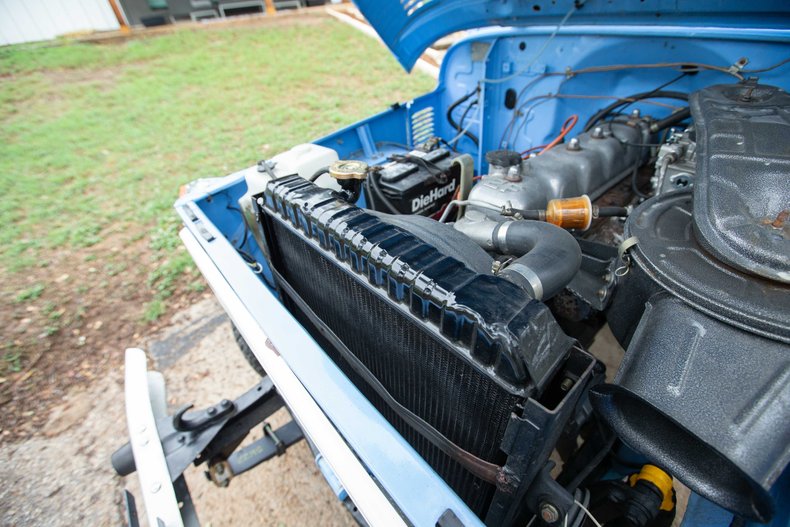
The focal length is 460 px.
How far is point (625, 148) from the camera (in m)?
1.122
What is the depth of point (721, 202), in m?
0.636
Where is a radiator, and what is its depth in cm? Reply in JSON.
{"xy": [410, 327], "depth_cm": 60.1}
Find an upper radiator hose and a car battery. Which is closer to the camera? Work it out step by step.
Upper radiator hose: pixel (531, 250), depth: about 72.1 cm
Car battery: pixel (420, 181), depth: about 109.0 cm
Compare the depths: 72.1 < 109.0
Closer to the camera: upper radiator hose
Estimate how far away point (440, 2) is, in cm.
122.4
